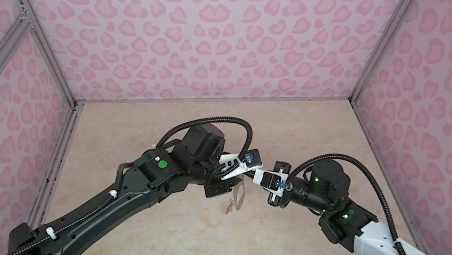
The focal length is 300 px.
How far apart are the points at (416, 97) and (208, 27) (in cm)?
70.0
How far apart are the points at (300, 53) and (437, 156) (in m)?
0.531
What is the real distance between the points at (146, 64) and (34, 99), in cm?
40.7
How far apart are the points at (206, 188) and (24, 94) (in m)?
0.703
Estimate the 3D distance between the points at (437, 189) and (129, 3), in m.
1.084
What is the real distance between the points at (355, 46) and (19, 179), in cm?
122.6
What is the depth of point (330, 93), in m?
1.249
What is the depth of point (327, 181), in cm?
57.3
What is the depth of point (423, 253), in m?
0.492
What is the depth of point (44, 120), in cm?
108.3
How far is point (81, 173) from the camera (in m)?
1.019
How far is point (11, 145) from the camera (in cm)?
89.7
